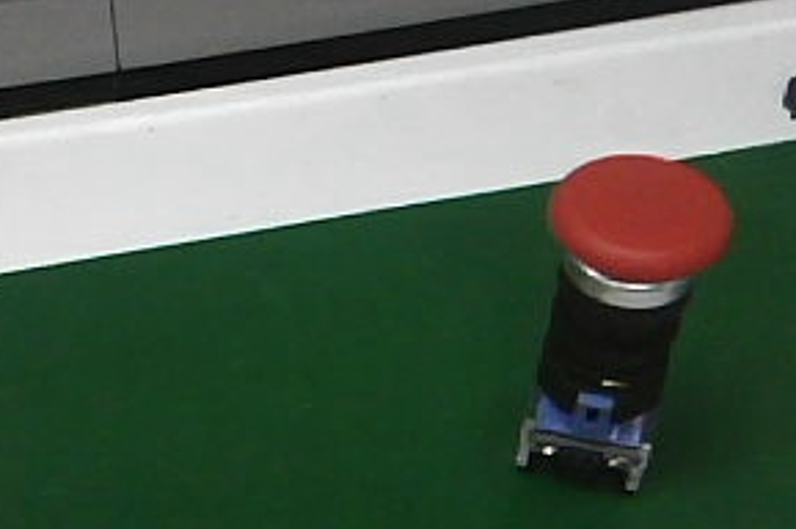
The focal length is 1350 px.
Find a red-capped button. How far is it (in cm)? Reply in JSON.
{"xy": [640, 216], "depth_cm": 27.1}
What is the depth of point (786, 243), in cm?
38.9
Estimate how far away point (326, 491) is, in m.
0.336
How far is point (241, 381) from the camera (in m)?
0.362
